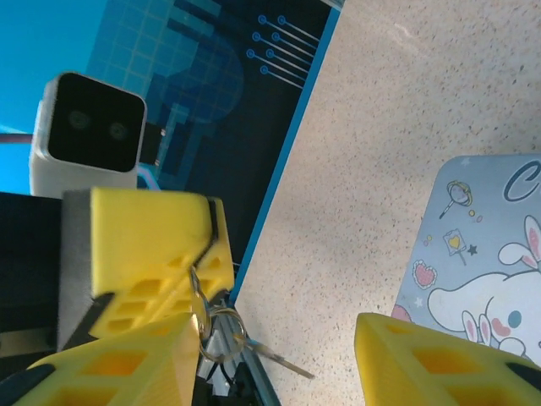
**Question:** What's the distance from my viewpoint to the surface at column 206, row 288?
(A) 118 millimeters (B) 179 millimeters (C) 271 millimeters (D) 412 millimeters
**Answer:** A

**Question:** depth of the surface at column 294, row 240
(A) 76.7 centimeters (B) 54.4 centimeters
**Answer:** B

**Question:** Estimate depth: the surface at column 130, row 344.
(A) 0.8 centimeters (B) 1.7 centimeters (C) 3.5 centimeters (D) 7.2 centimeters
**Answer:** D

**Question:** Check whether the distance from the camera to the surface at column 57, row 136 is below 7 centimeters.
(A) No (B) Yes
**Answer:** A

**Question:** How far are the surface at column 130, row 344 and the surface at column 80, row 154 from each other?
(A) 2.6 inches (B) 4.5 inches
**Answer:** B

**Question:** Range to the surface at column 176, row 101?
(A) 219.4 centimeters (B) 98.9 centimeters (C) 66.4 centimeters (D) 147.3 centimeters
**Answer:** C

